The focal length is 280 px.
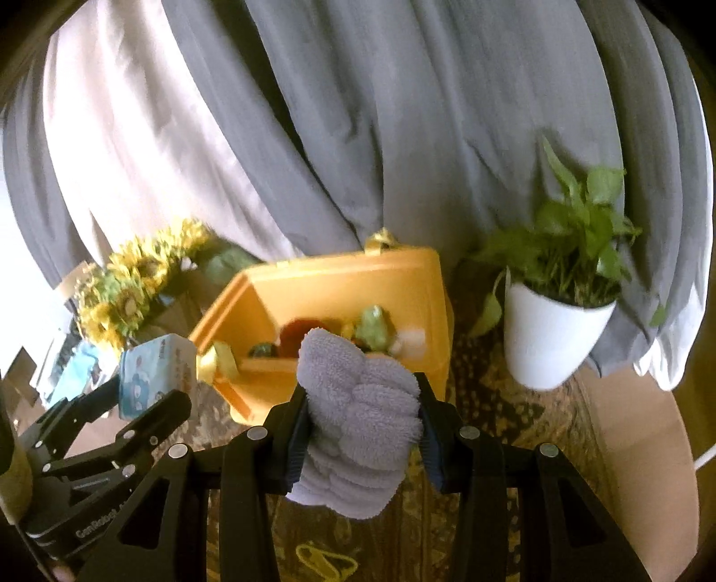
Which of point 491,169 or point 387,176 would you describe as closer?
point 387,176

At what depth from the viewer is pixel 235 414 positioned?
0.341 metres

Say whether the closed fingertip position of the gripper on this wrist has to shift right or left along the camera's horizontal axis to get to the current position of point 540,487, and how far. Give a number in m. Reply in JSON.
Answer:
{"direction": "right", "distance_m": 0.046}

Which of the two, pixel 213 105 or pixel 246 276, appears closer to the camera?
pixel 213 105

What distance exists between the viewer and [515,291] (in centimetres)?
24.3

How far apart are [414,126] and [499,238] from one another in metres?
0.144

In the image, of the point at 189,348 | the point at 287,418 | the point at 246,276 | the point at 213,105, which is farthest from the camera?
the point at 246,276

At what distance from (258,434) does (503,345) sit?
1.233 ft

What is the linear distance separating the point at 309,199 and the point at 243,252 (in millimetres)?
155

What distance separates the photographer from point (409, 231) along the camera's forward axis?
1.097ft

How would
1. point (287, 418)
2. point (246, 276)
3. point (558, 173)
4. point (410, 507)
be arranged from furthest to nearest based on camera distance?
point (246, 276) → point (410, 507) → point (558, 173) → point (287, 418)

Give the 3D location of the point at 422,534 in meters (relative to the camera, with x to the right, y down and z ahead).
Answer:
(0.061, 0.228, 0.202)

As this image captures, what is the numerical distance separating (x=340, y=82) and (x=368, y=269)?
9.73 inches

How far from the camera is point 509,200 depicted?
0.326 metres

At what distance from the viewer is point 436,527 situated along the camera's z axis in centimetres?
20.5

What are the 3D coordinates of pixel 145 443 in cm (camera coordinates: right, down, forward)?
(-10.2, 6.4, 8.7)

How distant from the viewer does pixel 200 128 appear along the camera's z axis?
32.8 centimetres

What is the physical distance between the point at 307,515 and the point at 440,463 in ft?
0.870

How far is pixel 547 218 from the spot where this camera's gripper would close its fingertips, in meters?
0.183

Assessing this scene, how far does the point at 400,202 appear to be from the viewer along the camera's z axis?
1.005 feet

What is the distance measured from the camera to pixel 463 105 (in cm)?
26.9

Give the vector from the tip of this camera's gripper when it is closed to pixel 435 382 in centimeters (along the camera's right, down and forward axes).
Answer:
(5.7, 2.3, 7.9)

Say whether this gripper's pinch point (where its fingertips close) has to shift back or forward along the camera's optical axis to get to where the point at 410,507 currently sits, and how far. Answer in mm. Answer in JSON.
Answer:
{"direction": "forward", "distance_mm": 101}

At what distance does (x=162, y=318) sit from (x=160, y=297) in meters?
0.032

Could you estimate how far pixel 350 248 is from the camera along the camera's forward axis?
0.398 meters

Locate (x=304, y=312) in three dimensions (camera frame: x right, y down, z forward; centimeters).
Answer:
(-8.9, 0.8, 42.0)

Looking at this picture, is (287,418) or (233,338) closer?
(287,418)
